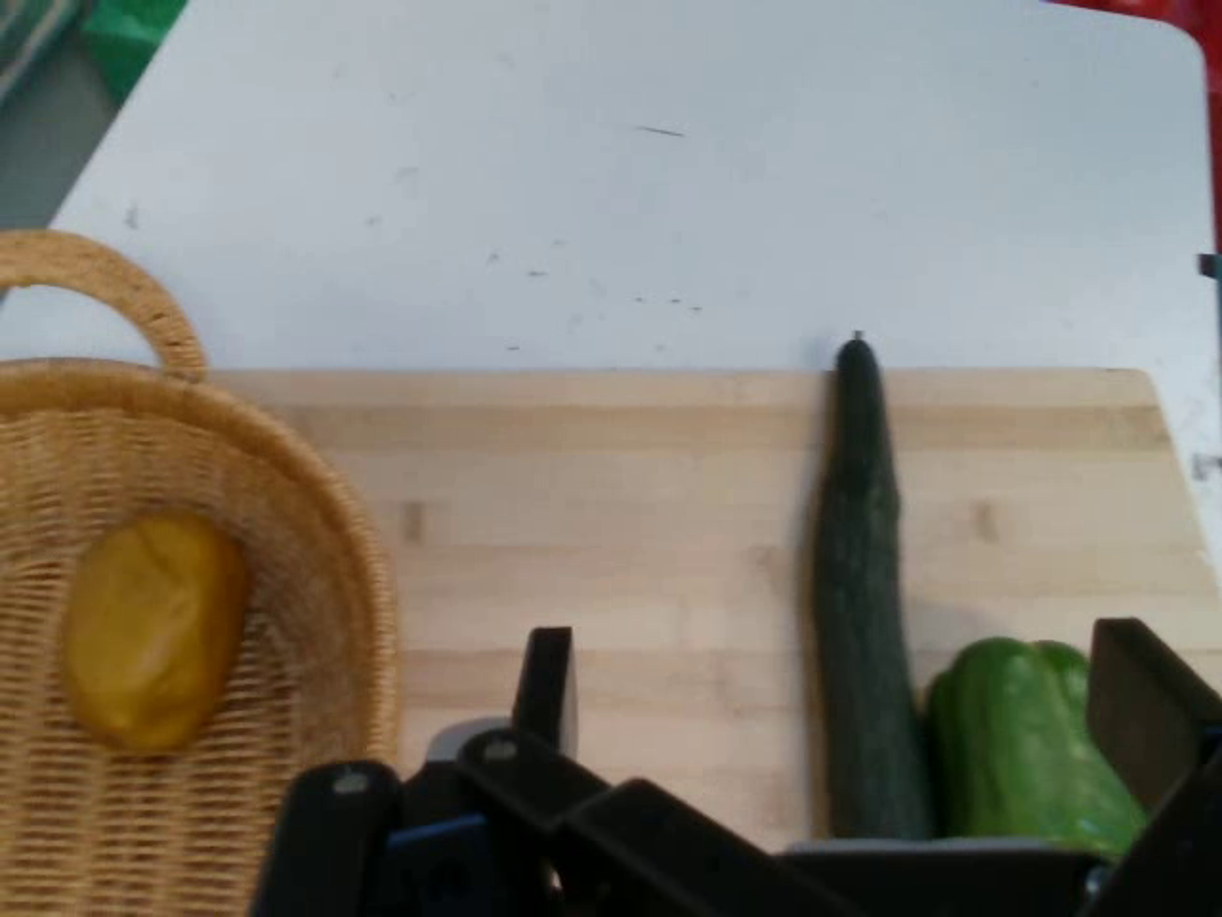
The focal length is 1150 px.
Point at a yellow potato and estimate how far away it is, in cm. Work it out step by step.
Location: (159, 597)
Edges: (128, 750), (176, 512)
Size in pixels = √((176 − 128)² + (750 − 512)²) = 243 px
True size ≈ 8.5 cm
Distance = focal length × true size ÷ size in pixels = 1150 × 8.5 ÷ 243 = 40.2 cm
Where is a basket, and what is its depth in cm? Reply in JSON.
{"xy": [107, 831], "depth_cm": 42.0}
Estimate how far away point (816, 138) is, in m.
0.646
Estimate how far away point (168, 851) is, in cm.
41.7
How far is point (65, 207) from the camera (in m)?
0.612
